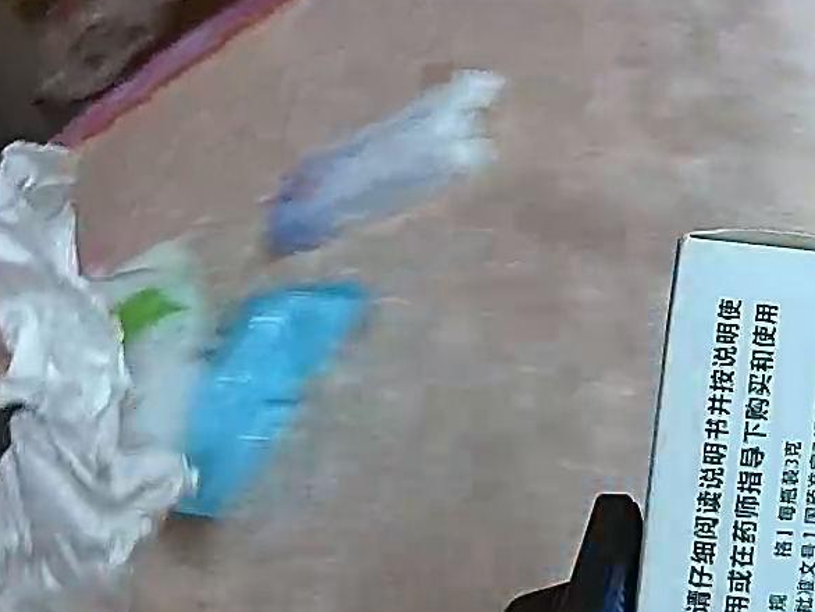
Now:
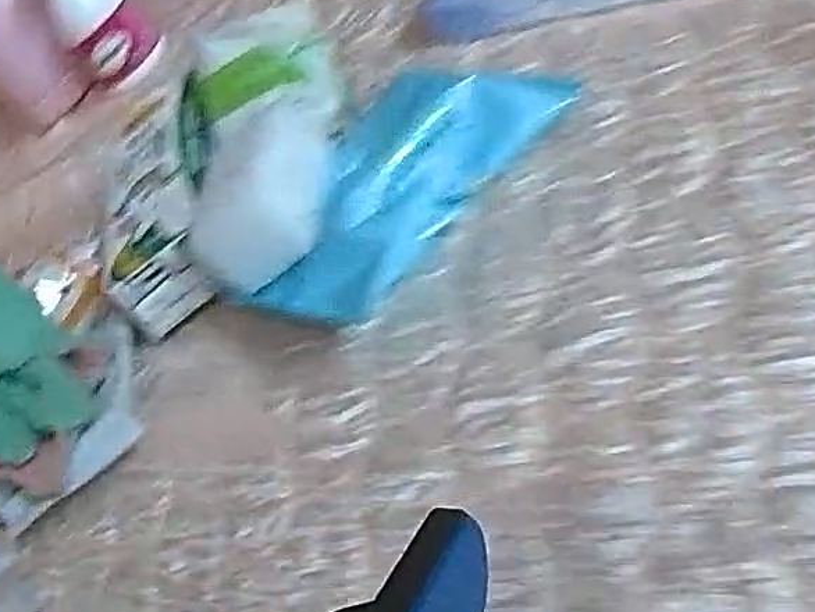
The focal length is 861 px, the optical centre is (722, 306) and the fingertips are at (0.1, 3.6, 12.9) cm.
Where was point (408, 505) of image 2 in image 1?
out of view
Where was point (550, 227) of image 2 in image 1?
[354, 414]
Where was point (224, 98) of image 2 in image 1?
[130, 326]
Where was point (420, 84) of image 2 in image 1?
[253, 305]
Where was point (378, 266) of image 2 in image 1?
[224, 467]
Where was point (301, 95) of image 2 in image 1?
[181, 321]
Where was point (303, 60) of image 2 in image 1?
[182, 290]
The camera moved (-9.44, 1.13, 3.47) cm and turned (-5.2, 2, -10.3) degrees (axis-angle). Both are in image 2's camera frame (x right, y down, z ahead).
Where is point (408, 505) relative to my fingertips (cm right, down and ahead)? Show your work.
Match in image 1: out of view, so can't triangulate
Depth ≈ 20.9 cm
Right of the camera ≈ -8.2 cm
Down from the camera ≈ 5.2 cm
Offset = (right, down, depth) − fingertips = (-8.2, 5.2, 20.9) − (0.1, 3.6, 12.9) = (-8.3, 1.6, 8.0) cm
Between the fingers? no
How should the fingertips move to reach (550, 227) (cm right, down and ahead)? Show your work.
Match in image 1: (354, 414)
Lens distortion: too large to triangulate
Depth ≈ 25.5 cm
Right of the camera = (x − centre x) × depth ÷ focal length = (550 − 722) × 25.5 ÷ 861 = -5.1 cm
Down from the camera = (y − centre y) × depth ÷ focal length = (227 − 306) × 25.5 ÷ 861 = -2.3 cm
Offset = (right, down, depth) − fingertips = (-5.1, -2.3, 25.5) − (0.1, 3.6, 12.9) = (-5.2, -5.9, 12.6) cm
Between the fingers? no
